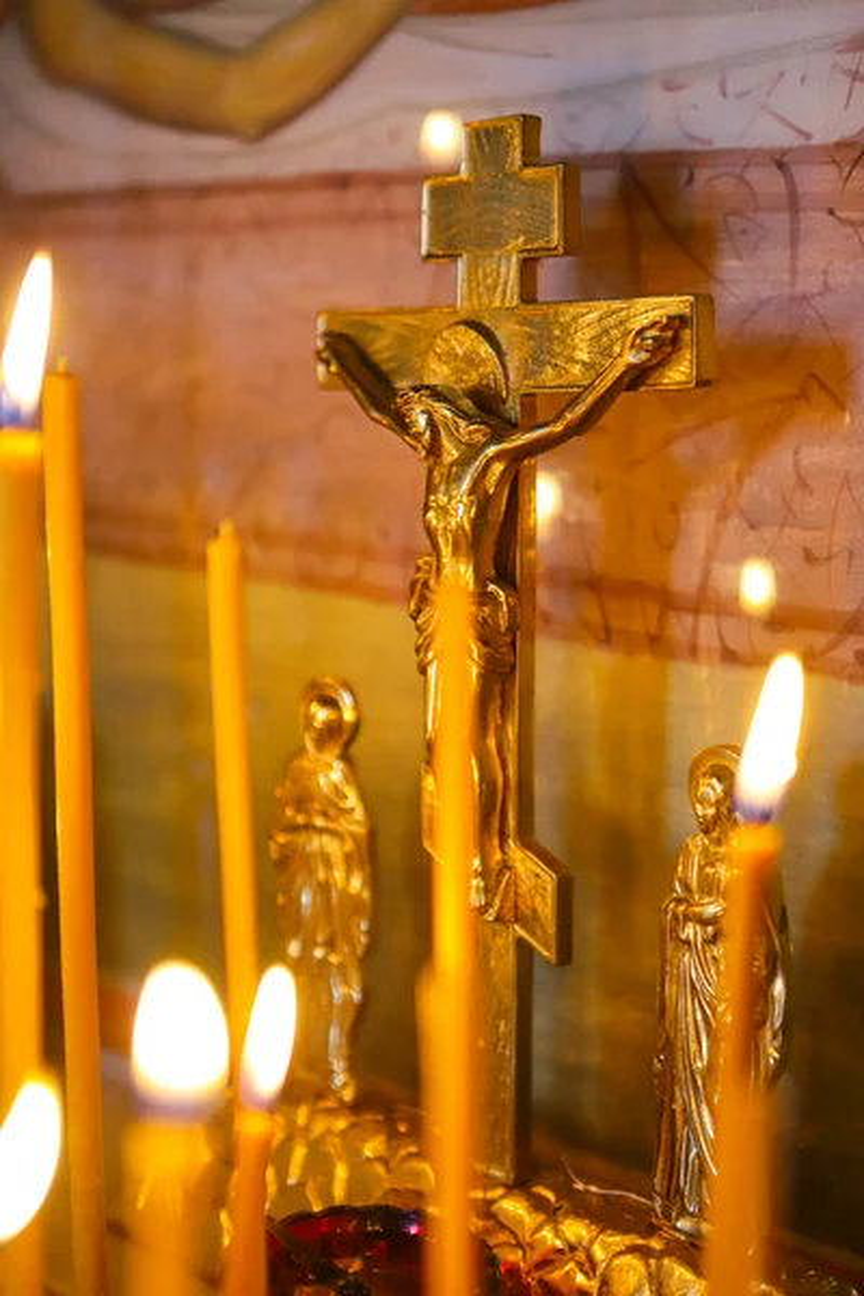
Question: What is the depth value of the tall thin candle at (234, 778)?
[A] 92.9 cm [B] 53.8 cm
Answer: [B]

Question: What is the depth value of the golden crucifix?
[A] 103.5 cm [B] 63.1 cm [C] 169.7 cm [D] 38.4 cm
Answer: [B]

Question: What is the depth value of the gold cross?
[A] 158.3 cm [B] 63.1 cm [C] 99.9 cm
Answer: [B]

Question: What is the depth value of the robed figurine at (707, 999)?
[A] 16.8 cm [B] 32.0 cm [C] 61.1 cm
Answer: [C]

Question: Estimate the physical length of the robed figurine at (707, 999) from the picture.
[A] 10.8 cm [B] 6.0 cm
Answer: [A]

